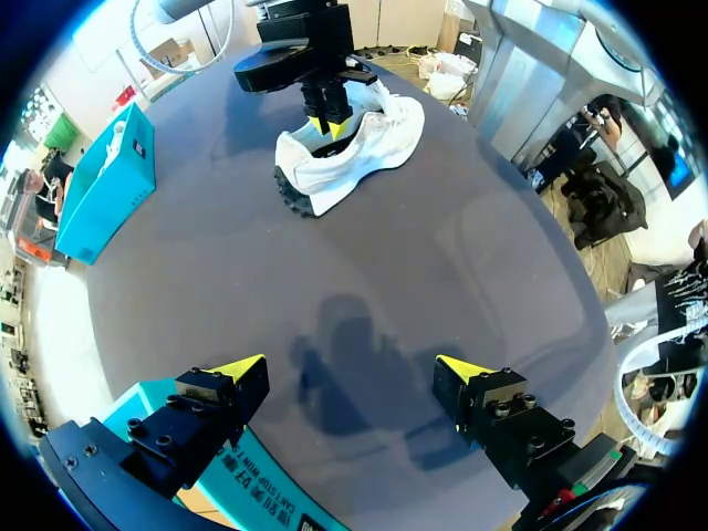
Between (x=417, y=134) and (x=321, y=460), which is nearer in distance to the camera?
(x=321, y=460)

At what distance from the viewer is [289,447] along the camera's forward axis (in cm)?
23.7

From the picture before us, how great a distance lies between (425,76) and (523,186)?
2102mm

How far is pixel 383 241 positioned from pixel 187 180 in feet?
1.292

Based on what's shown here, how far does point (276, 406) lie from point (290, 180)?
285 mm

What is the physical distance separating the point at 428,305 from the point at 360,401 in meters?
0.149

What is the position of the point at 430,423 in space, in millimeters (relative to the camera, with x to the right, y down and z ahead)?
(103, 199, 247)

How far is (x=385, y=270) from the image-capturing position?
30.2 cm

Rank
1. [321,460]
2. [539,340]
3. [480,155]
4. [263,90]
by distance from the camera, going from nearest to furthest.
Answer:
[263,90]
[321,460]
[539,340]
[480,155]

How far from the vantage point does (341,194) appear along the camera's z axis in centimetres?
31.5

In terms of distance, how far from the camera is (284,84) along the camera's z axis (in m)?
0.145

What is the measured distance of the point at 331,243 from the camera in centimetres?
31.2

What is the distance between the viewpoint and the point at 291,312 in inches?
11.32

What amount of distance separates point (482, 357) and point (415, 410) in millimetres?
116

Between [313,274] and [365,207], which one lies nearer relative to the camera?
[313,274]

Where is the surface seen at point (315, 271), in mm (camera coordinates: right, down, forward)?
(-47, 1, 302)

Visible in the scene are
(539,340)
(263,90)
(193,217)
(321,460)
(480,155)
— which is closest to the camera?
(263,90)

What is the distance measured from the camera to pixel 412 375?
26.6 centimetres

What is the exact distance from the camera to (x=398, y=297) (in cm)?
29.3

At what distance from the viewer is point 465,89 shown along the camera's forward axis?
55.07 inches

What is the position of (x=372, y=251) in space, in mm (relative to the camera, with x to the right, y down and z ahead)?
(27, -26, 309)

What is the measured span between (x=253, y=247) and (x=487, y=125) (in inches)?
31.02

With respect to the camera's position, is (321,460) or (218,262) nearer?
(321,460)
